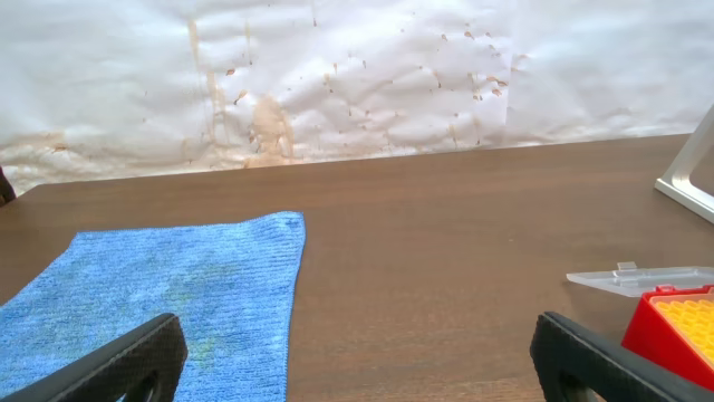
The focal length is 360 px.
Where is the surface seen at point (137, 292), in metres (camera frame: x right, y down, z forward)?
(-0.213, 0.089, 0.360)

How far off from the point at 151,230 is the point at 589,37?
27.02 inches

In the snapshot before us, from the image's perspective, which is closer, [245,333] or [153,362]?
[153,362]

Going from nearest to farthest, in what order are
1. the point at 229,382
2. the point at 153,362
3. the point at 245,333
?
1. the point at 153,362
2. the point at 229,382
3. the point at 245,333

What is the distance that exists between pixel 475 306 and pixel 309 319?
0.147 m

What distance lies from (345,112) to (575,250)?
0.378m

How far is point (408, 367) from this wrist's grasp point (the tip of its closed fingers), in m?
0.200

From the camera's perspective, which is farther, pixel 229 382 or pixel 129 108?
pixel 129 108

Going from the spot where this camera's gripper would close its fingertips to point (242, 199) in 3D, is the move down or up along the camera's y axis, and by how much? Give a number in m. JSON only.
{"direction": "up", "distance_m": 0.041}

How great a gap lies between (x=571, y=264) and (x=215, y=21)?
21.85 inches

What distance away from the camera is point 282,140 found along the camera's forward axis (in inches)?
23.90

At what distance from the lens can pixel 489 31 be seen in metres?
0.537

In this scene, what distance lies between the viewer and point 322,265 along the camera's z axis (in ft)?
1.254

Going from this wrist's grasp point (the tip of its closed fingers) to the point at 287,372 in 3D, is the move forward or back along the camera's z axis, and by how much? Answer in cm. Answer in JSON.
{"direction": "forward", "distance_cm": 17.8}

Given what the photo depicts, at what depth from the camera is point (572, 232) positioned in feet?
1.309

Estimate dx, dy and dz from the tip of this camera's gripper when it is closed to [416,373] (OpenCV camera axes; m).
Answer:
(0.049, 0.090, 0.170)

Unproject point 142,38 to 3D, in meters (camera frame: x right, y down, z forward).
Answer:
(-0.309, -0.244, 0.534)

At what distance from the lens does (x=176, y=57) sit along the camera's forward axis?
21.52 inches

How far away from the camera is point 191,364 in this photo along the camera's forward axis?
283mm

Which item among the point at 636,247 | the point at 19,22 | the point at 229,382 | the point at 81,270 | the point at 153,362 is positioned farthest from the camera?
the point at 19,22

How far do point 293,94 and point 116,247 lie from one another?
1.077ft

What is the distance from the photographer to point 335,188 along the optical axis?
20.94 inches

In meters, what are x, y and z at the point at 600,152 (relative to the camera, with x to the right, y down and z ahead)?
(0.401, -0.080, 0.573)

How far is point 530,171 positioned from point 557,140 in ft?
0.443

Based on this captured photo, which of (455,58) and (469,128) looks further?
(469,128)

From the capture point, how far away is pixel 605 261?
355mm

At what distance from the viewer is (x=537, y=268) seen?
35.4cm
